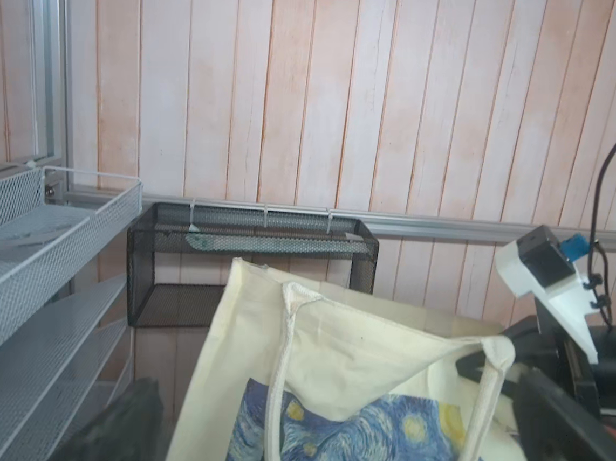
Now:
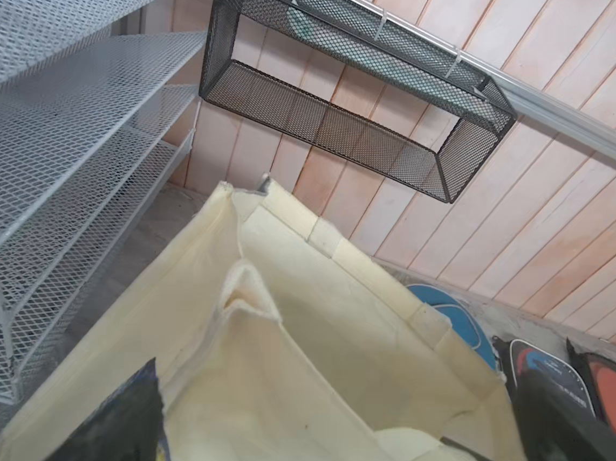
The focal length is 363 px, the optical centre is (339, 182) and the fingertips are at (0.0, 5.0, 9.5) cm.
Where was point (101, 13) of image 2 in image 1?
[43, 295]
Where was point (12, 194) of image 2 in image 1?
out of view
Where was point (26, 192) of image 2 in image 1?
out of view
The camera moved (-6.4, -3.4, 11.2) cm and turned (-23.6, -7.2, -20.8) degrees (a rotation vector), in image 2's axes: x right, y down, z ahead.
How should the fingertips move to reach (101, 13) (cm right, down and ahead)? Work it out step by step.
Match in image 1: (43, 295)
Lens distortion: small, but non-square pixels can throw off triangulation
Estimated depth ≈ 18.8 cm
Right of the camera ≈ -12.3 cm
Down from the camera ≈ -8.3 cm
From the fingertips = (right, down, depth) − fingertips = (-12.3, -8.3, 18.8) − (0.0, 5.0, 9.5) = (-12.3, -13.3, 9.3) cm
Between the fingers? no
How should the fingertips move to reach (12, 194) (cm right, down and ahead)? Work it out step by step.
Match in image 1: out of view, so can't triangulate
Estimated depth ≈ 19.4 cm
Right of the camera = (x − centre x) × depth / focal length = (12 − 339) × 19.4 / 363 = -17.5 cm
Down from the camera = (y − centre y) × depth / focal length = (194 − 182) × 19.4 / 363 = 0.6 cm
From the fingertips = (right, down, depth) − fingertips = (-17.5, 0.6, 19.4) − (0.0, 5.0, 9.5) = (-17.5, -4.4, 9.9) cm
Between the fingers? no
